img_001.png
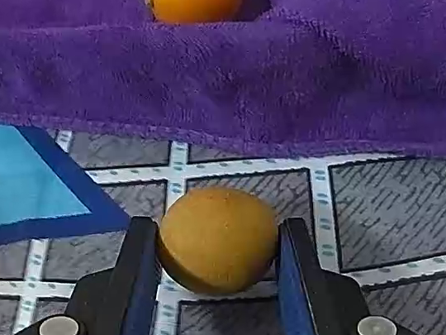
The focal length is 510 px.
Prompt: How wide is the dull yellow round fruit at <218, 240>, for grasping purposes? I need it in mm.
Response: That'd be about 26 millimeters.

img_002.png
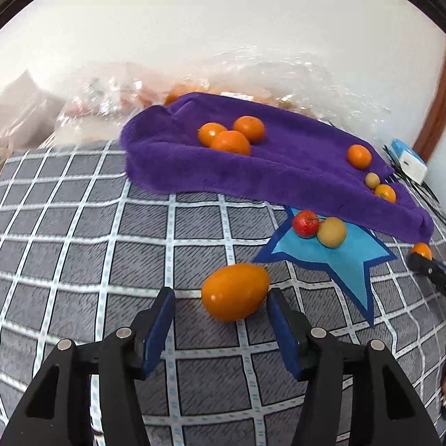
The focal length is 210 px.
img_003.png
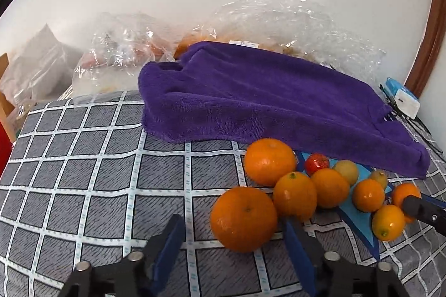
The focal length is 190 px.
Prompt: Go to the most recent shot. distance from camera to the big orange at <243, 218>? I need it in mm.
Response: Estimated at 101 millimeters.

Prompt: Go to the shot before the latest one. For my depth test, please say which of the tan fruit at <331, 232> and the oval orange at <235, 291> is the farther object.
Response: the tan fruit

